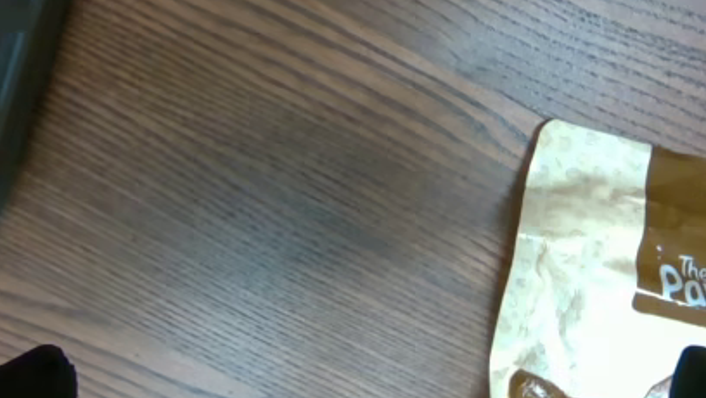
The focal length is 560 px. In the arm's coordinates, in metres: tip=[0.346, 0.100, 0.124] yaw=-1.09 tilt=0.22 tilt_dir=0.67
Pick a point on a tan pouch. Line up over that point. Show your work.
Tan pouch: at (684, 250)
Spot straight below the gripper: (374, 184)
Error right in the image ≈ 0.114 m
Error up in the image ≈ -0.018 m
Image right, in the arm's axes = (cos(yaw), sin(yaw)) = (cos(-1.09), sin(-1.09)) = (0.462, -0.887)
Image up, in the arm's axes = (-sin(yaw), cos(yaw)) = (0.887, 0.462)
Move = error right · image right + error up · image up = 0.114 · (0.462, -0.887) + (-0.018) · (0.887, 0.462) = (0.037, -0.109) m
Goal = tip + move = (0.346, 0.100) + (0.037, -0.109) = (0.383, -0.009) m
Length of the move = √(0.037² + (-0.109)²) = 0.115 m
Lined up to begin with (within 0.02 m)? 0.115 ≥ 0.02, so no
